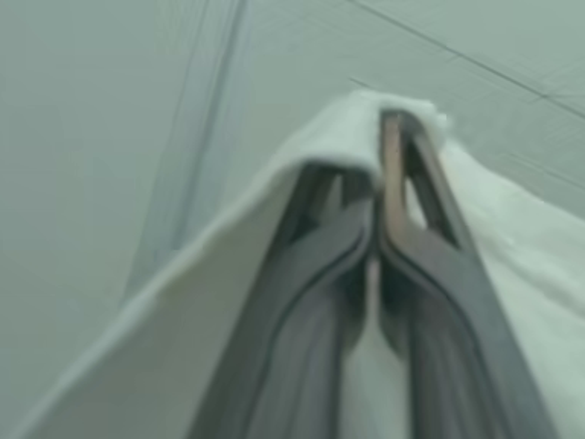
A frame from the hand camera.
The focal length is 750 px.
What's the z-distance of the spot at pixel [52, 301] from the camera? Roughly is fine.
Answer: about 67cm
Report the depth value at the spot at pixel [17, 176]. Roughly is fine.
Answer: about 65cm
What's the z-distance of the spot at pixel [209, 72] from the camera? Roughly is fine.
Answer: about 71cm
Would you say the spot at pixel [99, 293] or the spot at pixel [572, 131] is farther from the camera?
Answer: the spot at pixel [572, 131]
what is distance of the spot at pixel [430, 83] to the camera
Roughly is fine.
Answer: about 84cm
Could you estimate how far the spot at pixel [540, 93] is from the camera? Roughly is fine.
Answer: about 94cm
